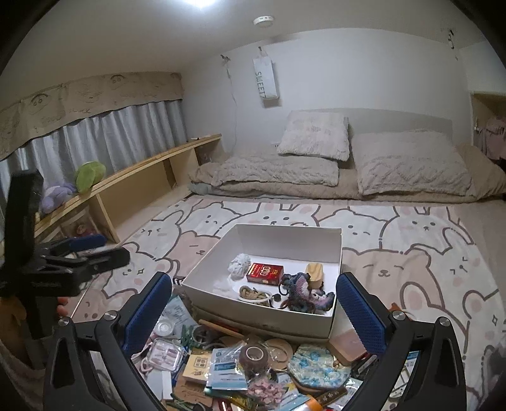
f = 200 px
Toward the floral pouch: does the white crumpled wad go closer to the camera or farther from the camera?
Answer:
closer
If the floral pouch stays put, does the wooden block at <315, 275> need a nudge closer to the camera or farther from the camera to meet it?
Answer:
closer
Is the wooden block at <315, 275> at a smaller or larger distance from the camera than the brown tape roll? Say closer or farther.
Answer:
farther
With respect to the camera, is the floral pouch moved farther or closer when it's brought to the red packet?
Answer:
farther
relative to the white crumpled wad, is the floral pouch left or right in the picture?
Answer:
right
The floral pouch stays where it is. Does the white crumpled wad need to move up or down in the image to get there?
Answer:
down
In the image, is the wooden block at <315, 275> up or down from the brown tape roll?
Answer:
up
